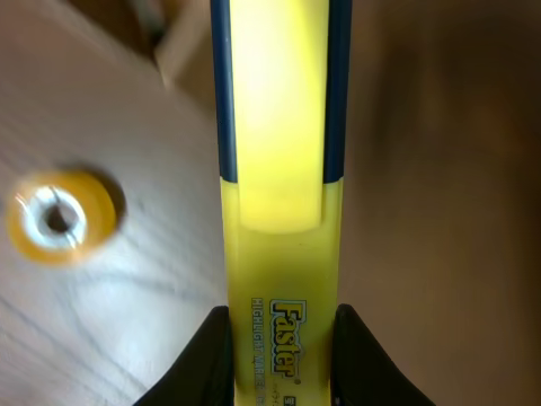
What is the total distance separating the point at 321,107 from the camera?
0.062 meters

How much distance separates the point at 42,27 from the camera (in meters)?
0.218

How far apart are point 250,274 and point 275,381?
25 mm

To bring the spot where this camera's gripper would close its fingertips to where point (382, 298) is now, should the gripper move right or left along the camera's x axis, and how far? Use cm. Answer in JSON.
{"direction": "right", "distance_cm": 7.3}

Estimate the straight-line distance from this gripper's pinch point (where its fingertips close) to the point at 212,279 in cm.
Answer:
15.0

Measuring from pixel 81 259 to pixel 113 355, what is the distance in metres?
0.067

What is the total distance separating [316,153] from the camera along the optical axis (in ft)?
0.210

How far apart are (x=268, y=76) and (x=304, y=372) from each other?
5.9 centimetres

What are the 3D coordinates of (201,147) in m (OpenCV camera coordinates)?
(-0.043, -0.035, 0.229)

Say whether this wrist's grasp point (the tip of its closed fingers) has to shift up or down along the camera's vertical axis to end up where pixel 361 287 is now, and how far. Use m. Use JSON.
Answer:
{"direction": "down", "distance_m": 0.021}

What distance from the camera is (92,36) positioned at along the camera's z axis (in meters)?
0.220

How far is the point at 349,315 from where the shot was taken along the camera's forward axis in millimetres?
79

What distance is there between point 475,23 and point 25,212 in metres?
0.302

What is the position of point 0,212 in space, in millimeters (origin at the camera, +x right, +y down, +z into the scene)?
(-168, 6, 230)

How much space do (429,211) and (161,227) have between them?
0.174m

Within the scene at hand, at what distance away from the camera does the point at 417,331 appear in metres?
0.246

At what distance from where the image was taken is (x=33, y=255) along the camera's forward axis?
22.9 centimetres

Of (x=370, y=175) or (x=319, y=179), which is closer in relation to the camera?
(x=319, y=179)

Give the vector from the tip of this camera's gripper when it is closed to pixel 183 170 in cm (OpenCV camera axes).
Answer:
(-5.7, -5.5, 13.5)

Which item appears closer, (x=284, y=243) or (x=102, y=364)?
(x=284, y=243)

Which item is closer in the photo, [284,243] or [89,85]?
[284,243]

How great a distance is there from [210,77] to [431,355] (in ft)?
0.774

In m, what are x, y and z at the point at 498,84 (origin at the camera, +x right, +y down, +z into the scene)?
(0.147, -0.077, 0.230)

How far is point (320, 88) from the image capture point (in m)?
0.061

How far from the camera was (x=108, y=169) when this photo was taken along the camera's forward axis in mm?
229
